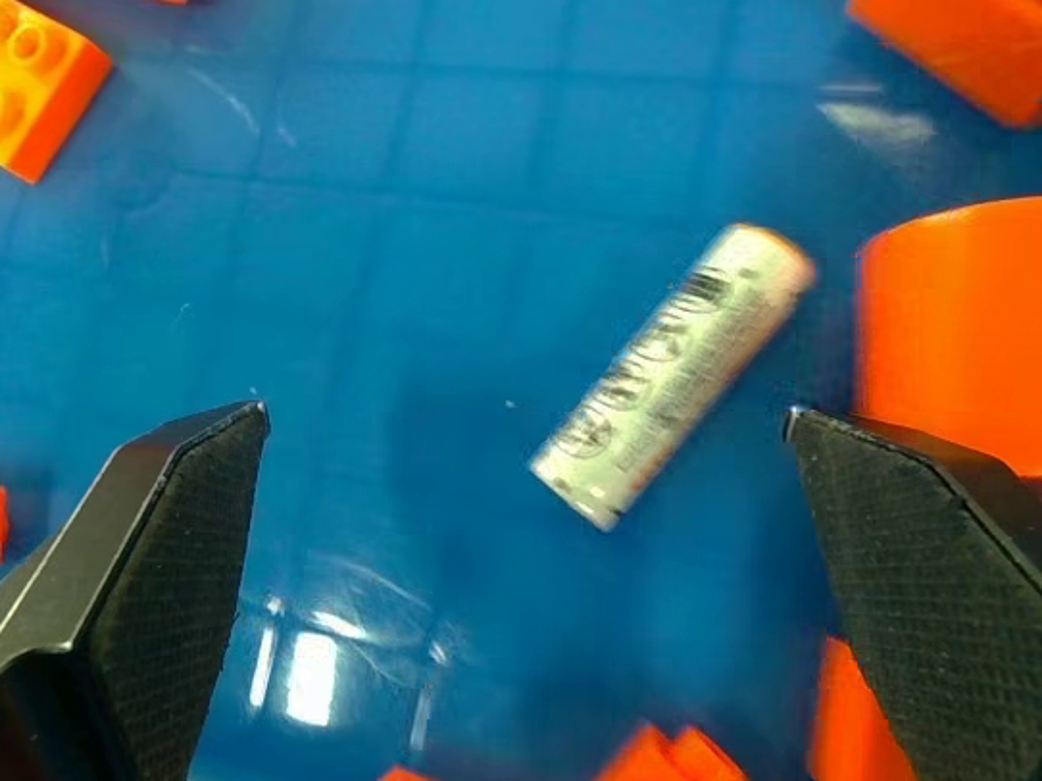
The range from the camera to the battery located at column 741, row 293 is 11 centimeters.
